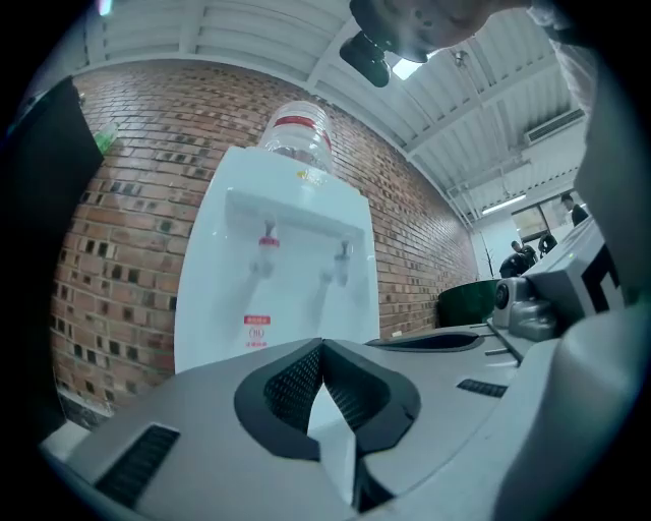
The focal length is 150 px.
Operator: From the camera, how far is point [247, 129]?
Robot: It's 687 millimetres away.
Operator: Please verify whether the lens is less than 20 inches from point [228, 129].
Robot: no
